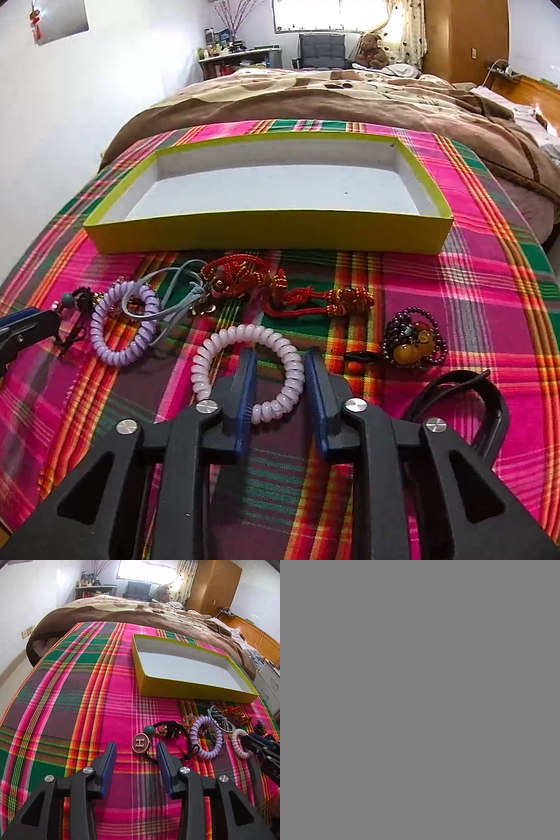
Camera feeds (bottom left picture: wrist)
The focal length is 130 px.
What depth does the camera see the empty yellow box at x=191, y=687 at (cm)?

17.1 centimeters

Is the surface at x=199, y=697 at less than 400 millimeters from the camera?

yes

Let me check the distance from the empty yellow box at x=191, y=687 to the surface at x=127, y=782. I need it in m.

0.140 meters

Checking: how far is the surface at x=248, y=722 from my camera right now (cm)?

19.2 centimeters

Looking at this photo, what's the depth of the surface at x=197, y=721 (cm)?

14.4 centimeters

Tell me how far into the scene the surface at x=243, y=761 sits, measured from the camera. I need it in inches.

5.3 inches

